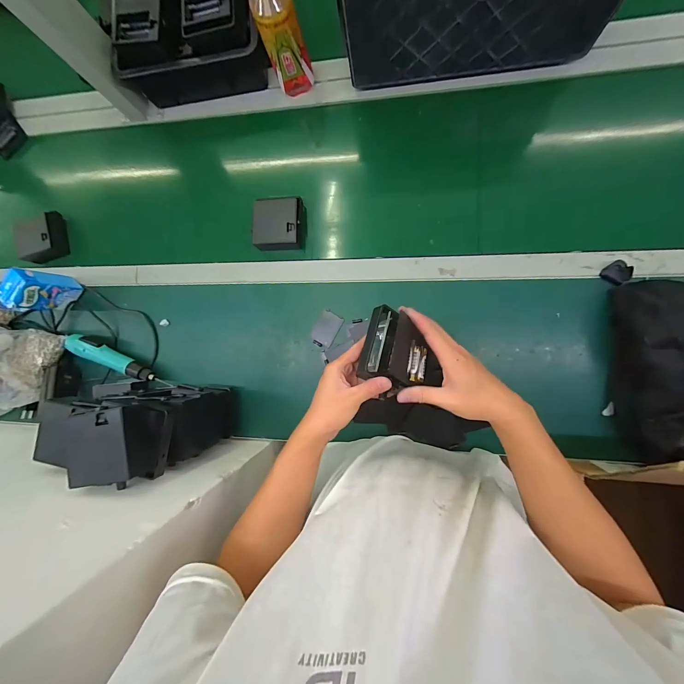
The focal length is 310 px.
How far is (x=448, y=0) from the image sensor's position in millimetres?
422

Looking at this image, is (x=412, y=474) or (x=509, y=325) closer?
(x=412, y=474)

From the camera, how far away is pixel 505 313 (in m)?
0.527

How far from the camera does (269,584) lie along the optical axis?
9.60 inches

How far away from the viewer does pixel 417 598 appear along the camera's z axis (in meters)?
0.219

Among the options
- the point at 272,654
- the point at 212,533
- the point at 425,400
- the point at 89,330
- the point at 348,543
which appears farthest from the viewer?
the point at 89,330

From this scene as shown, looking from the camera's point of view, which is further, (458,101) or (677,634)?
(458,101)

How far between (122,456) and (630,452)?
2.319 feet

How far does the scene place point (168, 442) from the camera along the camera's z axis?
408 mm

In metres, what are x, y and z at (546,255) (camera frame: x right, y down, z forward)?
(0.347, -0.147, 0.521)

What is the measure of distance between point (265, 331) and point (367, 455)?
313 mm

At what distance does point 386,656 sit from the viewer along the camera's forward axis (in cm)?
18.4

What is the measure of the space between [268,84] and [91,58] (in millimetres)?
296

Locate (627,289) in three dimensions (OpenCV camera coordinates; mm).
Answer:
(430, -79, 462)

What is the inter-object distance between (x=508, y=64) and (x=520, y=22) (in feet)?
0.219

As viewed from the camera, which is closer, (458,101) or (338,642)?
(338,642)

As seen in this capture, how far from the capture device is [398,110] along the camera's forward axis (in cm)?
57.3

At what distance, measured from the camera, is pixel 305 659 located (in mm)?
195

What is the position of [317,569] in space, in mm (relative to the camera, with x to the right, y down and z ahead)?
(-20, 190, 257)

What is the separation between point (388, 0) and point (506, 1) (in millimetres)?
161

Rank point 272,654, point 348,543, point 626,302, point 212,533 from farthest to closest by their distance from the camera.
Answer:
point 626,302
point 212,533
point 348,543
point 272,654

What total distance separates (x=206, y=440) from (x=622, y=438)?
0.663 meters

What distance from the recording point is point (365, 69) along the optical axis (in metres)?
0.525
